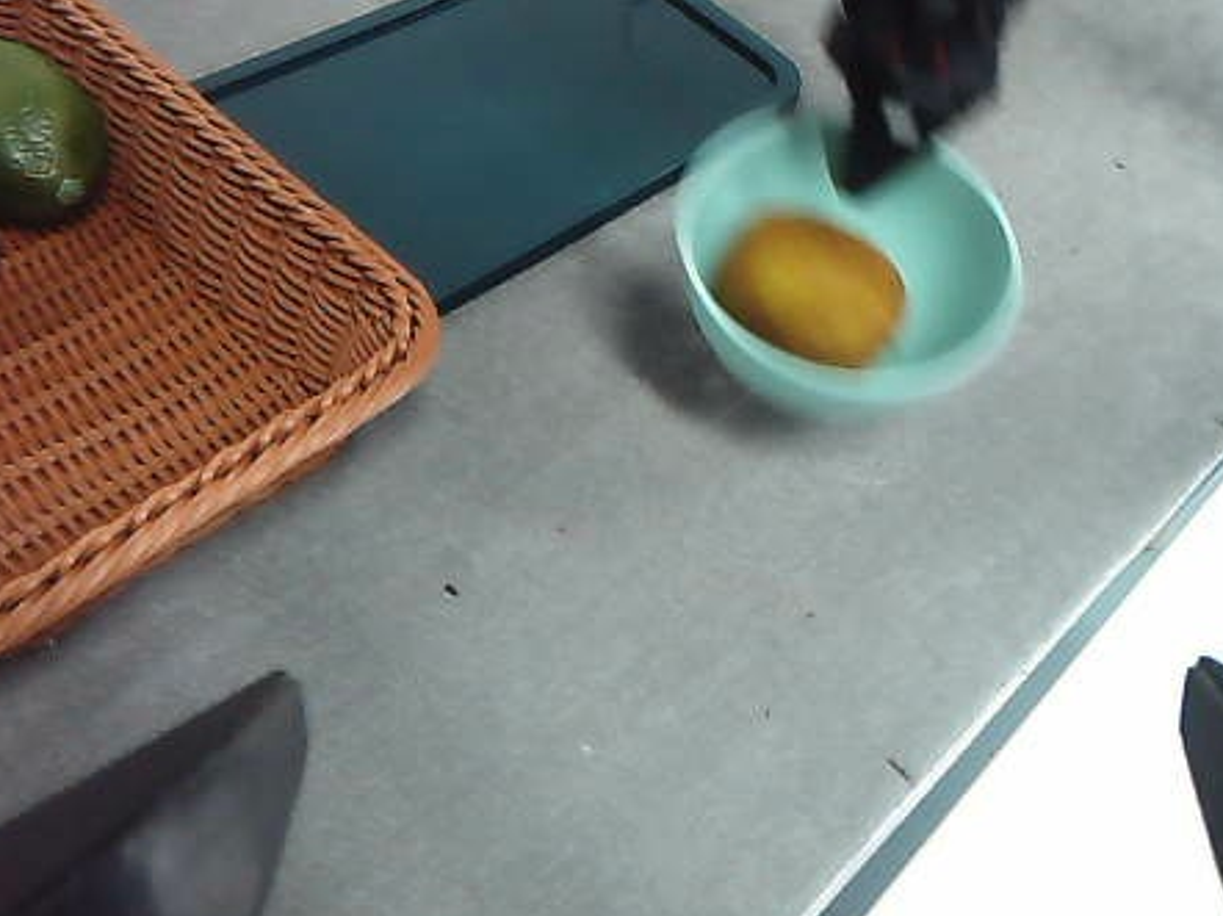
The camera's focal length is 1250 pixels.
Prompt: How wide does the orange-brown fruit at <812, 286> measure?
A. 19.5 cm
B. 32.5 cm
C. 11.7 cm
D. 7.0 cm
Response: D.

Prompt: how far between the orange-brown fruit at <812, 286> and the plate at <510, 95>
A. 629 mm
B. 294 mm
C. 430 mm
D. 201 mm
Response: D.

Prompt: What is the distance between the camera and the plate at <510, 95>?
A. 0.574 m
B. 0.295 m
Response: A.

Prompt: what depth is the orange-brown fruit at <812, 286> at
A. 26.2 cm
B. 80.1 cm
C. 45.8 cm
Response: C.

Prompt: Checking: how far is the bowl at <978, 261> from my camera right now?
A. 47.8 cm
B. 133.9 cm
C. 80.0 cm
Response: A.

